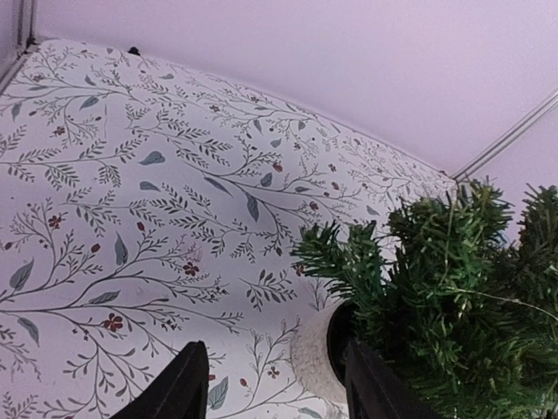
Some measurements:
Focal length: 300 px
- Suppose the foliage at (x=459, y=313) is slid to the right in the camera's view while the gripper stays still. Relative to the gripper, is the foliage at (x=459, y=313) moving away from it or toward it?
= away from it
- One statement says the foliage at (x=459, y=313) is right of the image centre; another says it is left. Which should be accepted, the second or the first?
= the first
